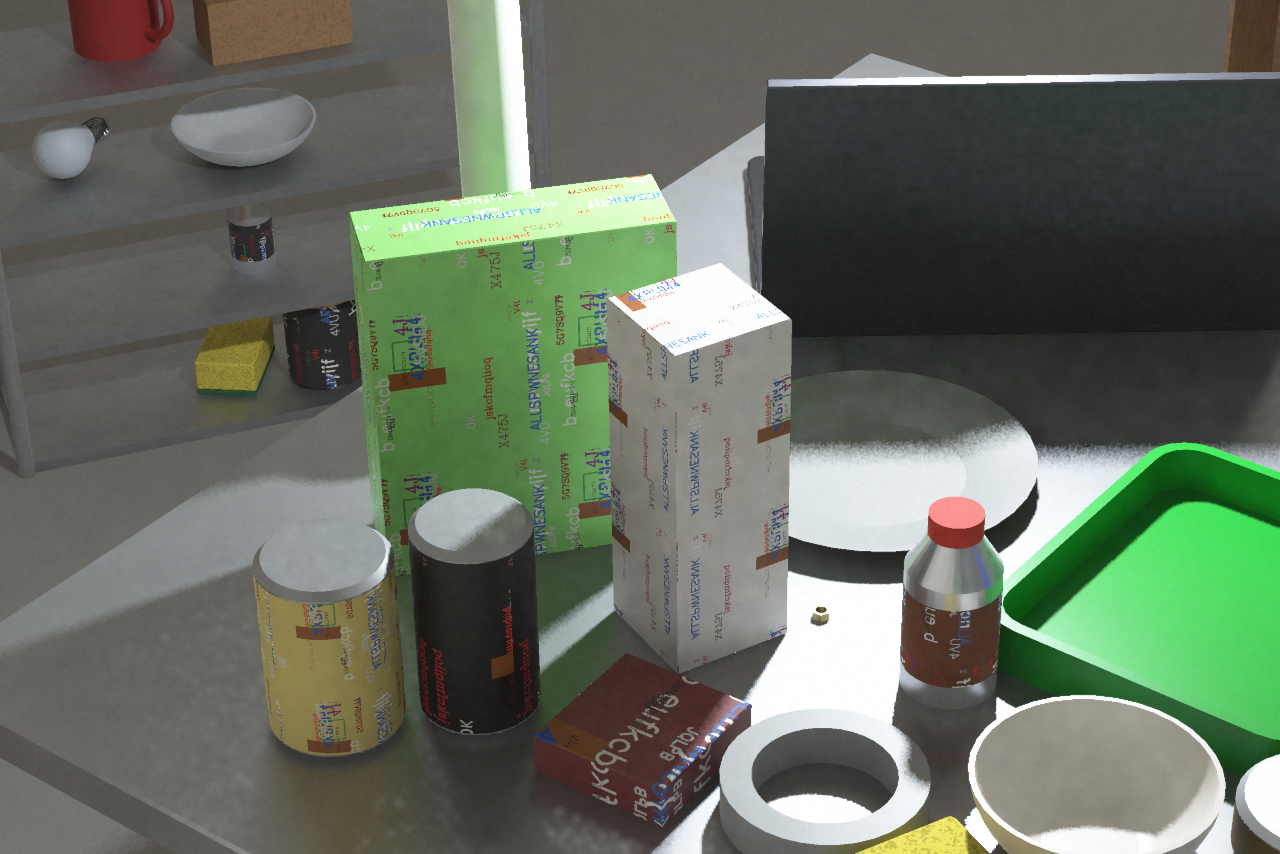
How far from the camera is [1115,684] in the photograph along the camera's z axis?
1.529 metres

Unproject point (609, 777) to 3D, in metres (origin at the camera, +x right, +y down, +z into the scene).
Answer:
(-0.016, 0.181, 1.479)

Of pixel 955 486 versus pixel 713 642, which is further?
pixel 955 486

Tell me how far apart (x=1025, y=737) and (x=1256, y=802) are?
0.403 ft

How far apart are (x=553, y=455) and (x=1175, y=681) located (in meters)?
0.372

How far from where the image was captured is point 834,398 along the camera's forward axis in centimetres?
179.6

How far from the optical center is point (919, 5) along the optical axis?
12.732 feet

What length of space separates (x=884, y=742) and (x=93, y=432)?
5.476 feet

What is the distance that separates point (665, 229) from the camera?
157.9cm

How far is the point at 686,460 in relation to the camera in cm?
150.7

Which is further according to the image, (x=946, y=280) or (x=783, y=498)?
(x=946, y=280)

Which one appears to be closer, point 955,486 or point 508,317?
point 508,317

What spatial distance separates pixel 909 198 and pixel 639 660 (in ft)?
1.287

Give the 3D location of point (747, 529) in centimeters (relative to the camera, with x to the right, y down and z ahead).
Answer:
(5.8, 5.6, 155.5)

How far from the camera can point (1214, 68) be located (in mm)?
3706

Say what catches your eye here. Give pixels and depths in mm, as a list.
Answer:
- laptop (1020, 204): 1787 mm
- plate (897, 457): 1752 mm

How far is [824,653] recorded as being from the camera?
5.234 feet

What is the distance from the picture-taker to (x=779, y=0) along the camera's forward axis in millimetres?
3901
